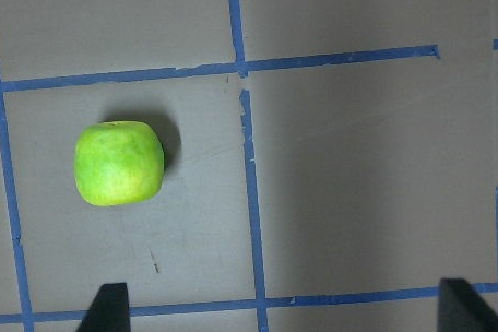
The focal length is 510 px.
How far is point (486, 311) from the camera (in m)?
0.123
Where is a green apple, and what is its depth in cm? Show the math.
Pixel: (118, 165)
Edge pixels: (74, 163), (163, 163)
Size in the image = 163 - 74 = 89 px
Actual size ≈ 7.4 cm
Depth = focal length × actual size / size in the image = 510 × 7.4 / 89 = 42.4 cm
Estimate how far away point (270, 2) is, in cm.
47.4
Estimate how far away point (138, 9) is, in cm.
47.8
